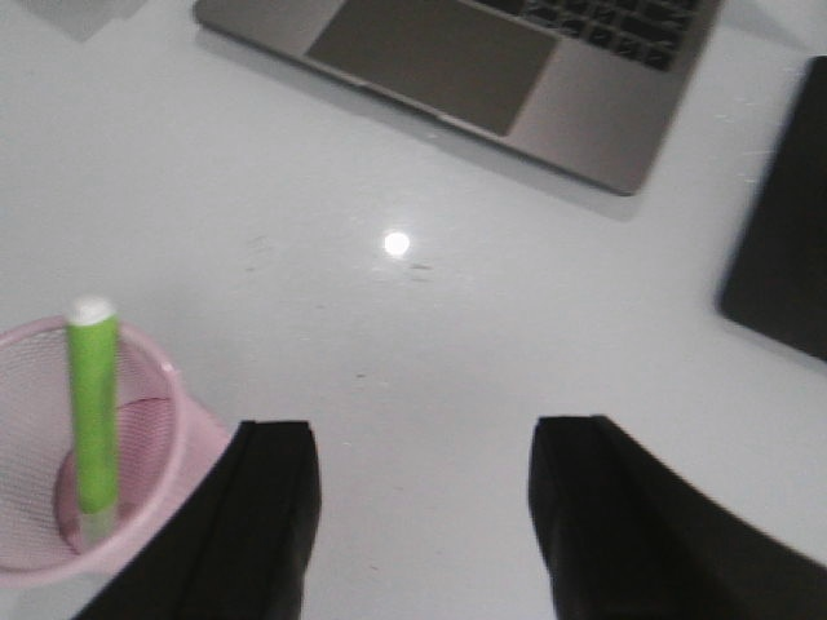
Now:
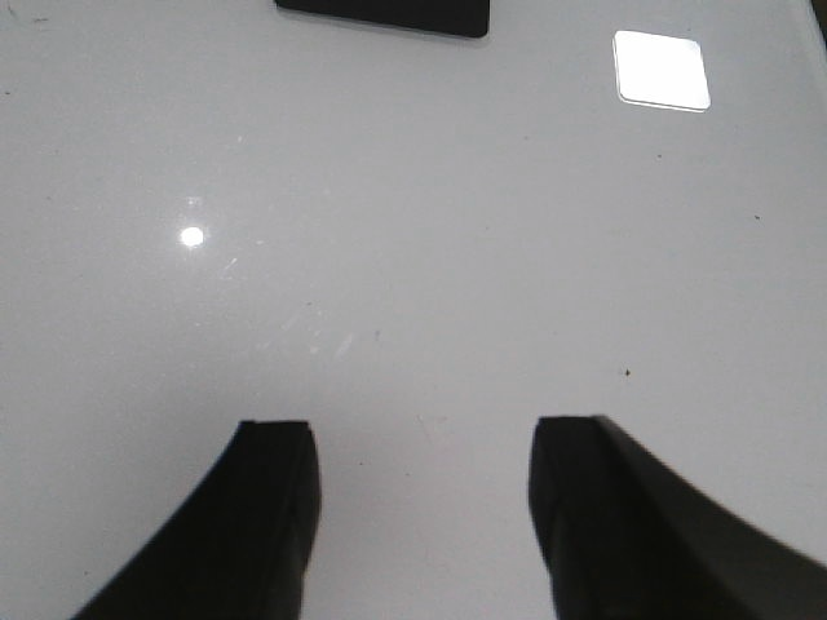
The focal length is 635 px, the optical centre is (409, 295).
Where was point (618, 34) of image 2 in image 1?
out of view
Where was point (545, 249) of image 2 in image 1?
out of view
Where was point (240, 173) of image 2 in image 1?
hidden
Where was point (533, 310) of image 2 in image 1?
out of view
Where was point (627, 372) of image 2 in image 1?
out of view
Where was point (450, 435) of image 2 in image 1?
out of view
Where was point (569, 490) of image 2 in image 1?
on the gripper
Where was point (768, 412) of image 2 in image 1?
out of view
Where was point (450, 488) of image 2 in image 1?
out of view
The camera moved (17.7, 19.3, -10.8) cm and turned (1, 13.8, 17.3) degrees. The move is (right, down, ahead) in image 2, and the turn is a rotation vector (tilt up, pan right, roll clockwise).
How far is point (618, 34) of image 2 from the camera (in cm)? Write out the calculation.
Same point in image 1: out of view, so can't triangulate
Estimated depth ≈ 51.4 cm
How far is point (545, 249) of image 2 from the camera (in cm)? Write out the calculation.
Same point in image 1: out of view, so can't triangulate
Estimated depth ≈ 41.4 cm
